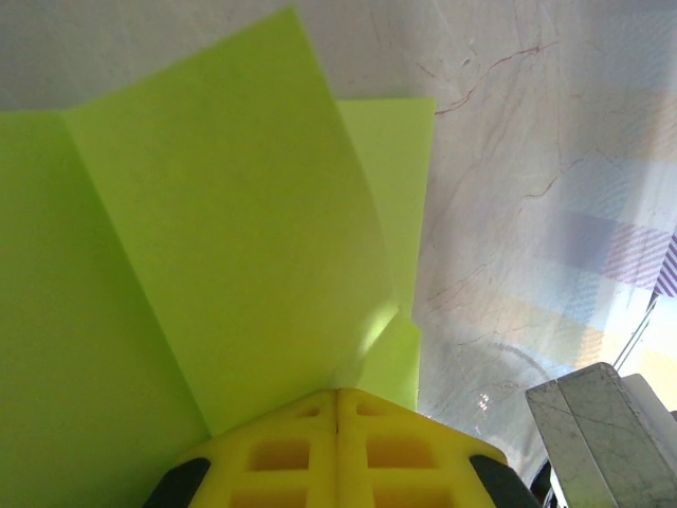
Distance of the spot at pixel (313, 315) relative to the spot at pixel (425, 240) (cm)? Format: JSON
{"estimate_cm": 3.8}
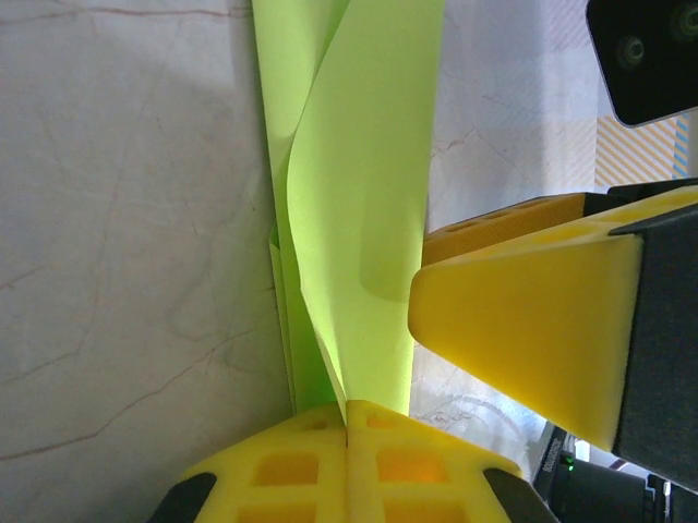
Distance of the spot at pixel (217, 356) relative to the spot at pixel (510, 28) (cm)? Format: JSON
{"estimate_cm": 20.2}
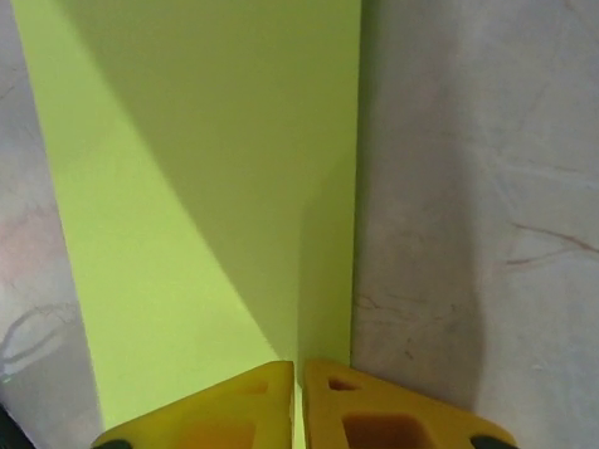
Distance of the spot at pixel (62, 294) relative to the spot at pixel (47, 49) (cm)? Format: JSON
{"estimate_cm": 9.6}
